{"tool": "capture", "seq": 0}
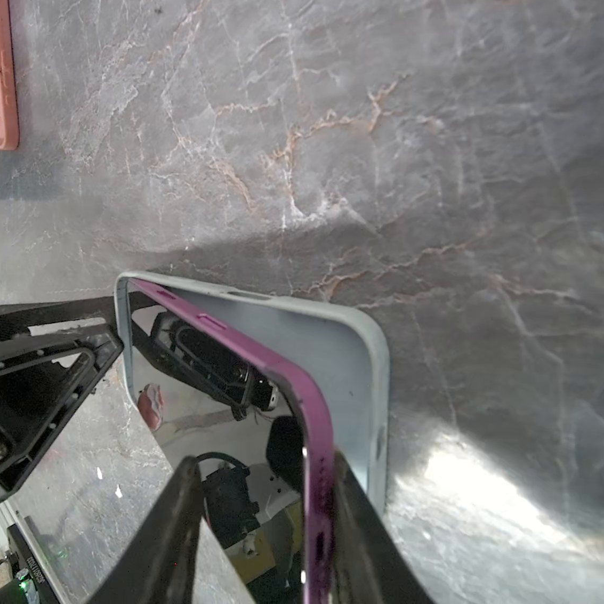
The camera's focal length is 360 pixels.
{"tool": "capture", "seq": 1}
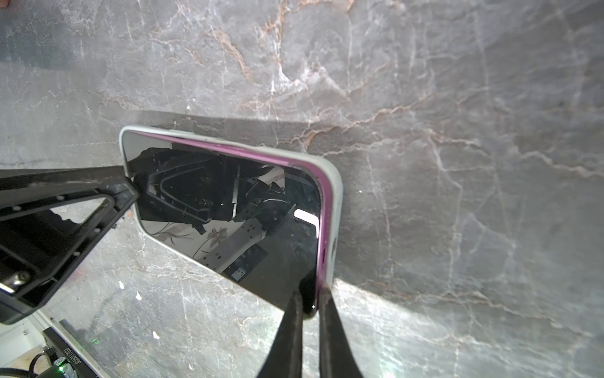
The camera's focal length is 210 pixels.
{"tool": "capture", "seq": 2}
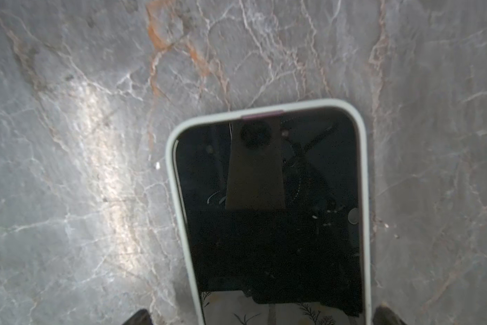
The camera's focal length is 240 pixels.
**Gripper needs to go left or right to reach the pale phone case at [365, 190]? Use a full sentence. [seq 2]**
Relative to the end effector, the pale phone case at [365, 190] falls on the right.

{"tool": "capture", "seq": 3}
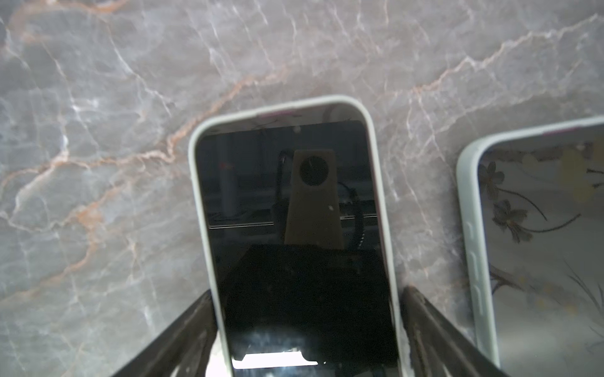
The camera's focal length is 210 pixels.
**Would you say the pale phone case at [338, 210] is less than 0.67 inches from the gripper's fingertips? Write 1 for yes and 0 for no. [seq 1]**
0

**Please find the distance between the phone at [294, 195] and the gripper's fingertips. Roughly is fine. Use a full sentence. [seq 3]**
Measured from the fingertips, the phone at [294, 195] is 2 inches away.

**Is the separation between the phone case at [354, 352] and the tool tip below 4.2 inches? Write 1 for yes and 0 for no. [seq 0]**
1

